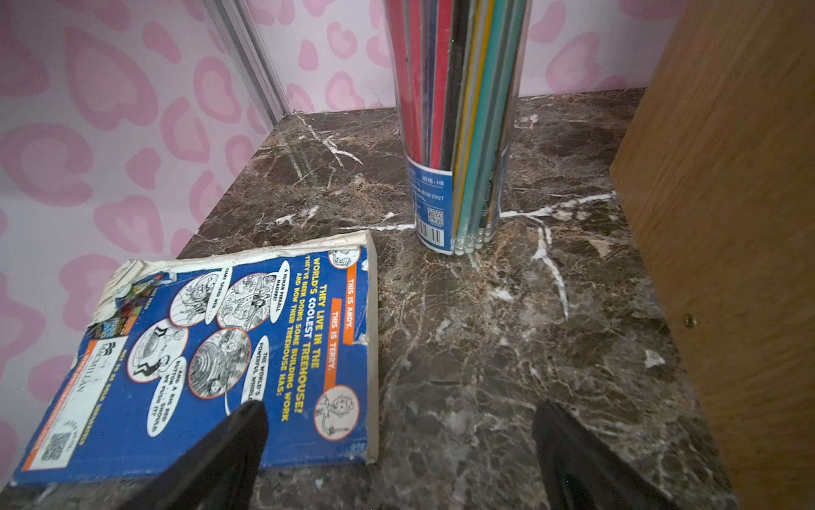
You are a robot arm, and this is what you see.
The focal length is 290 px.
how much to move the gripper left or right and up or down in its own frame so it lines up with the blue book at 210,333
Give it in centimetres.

left: 11.8 / down: 3.5

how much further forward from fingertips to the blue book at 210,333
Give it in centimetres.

7.7

